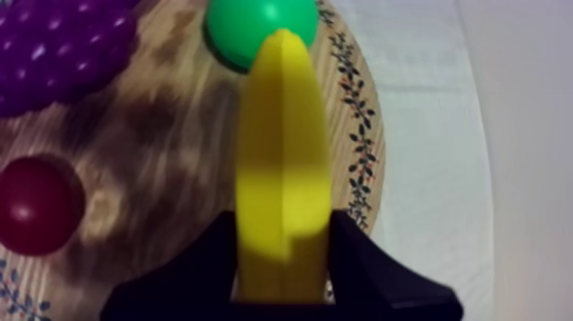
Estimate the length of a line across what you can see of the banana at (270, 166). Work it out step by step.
True span ~ 3.4 cm
Edges: (235, 167), (328, 165)
Apparent span = sqrt((328 - 235)**2 + (167 - 165)**2) = 93 px
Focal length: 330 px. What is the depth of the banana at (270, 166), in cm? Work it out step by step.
Depth = focal length * true span / apparent span = 330 * 3.4 / 93 = 12.1 cm
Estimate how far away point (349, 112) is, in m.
0.235
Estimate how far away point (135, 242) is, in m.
0.164
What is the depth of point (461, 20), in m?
0.357
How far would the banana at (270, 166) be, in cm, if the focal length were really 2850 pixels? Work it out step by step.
Depth = focal length * true span / apparent span = 2850 * 3.4 / 93 = 104.2 cm
